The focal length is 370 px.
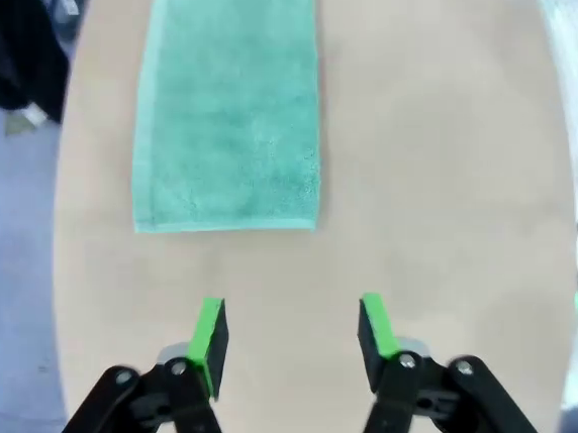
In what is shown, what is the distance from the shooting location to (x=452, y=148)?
0.350 metres

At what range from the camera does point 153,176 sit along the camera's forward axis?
33.2 centimetres

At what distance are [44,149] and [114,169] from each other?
1186mm

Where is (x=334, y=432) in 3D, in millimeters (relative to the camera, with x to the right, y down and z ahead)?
(45, 216, 321)

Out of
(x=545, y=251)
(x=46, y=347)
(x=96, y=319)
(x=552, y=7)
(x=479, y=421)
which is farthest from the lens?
(x=46, y=347)

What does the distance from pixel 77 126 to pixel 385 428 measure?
38.3 centimetres

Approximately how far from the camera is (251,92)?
0.339m

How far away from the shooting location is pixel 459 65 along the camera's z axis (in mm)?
356

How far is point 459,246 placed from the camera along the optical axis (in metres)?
0.343

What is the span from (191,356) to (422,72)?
361mm

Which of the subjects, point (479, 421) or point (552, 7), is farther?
point (552, 7)

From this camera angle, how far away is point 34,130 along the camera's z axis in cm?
119.8

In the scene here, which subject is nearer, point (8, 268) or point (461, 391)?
point (461, 391)

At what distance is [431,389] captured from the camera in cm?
9.4

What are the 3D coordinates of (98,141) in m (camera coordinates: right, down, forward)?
(-0.193, -0.076, 0.332)

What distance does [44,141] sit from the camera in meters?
1.198

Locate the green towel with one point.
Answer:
[229, 107]

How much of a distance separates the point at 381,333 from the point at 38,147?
1.517m
